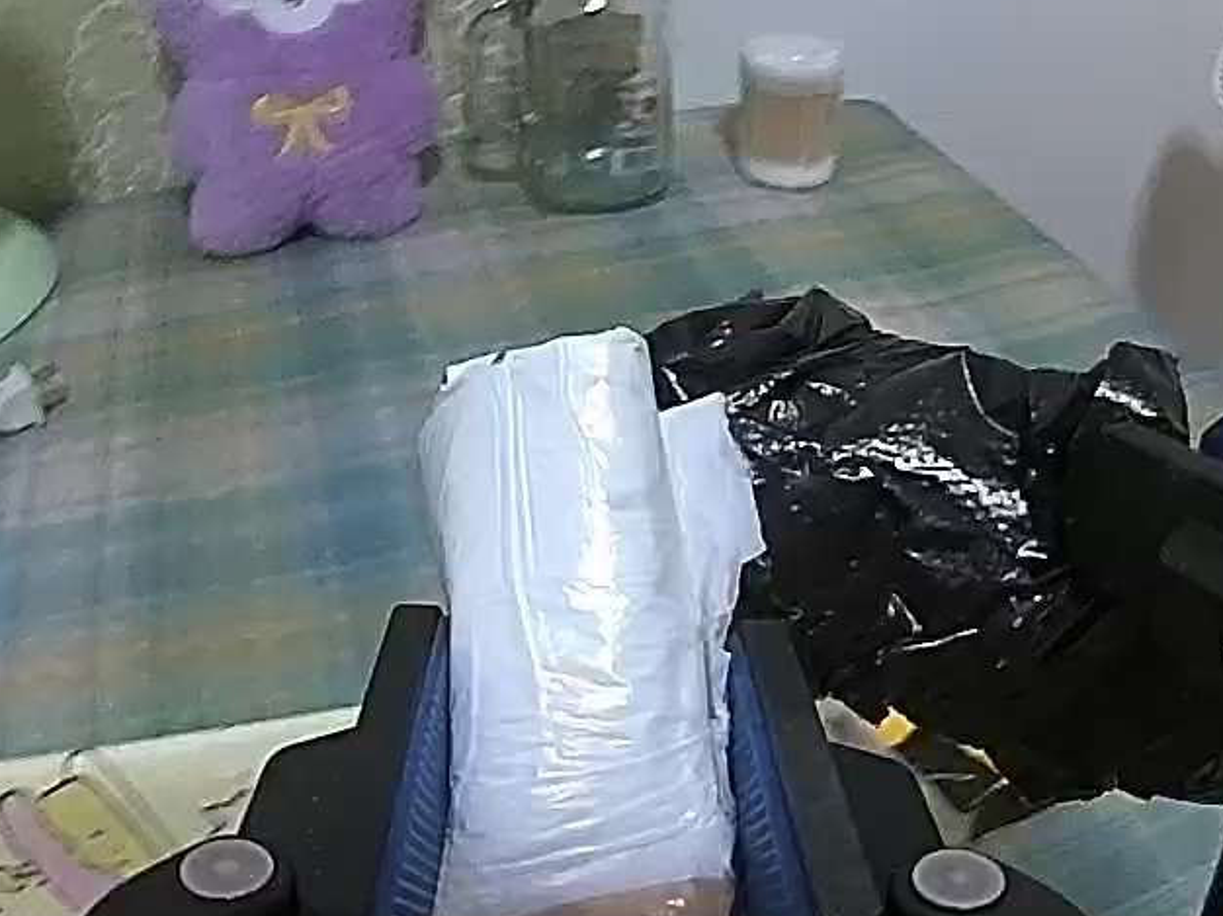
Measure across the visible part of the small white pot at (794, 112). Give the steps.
Real size ≈ 8.3 cm
Edges: (781, 190), (792, 36)
Size in pixels = √((792 − 781)² + (190 − 36)²) = 154 px
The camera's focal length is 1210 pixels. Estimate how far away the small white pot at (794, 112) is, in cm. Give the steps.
Depth = focal length × real size / size in pixels = 1210 × 8.3 / 154 = 65.2 cm
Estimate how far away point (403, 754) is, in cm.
9.3
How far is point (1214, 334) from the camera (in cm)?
97.0
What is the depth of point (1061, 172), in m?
0.836
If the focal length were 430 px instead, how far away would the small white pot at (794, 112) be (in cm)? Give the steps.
Depth = focal length × real size / size in pixels = 430 × 8.3 / 154 = 23.2 cm
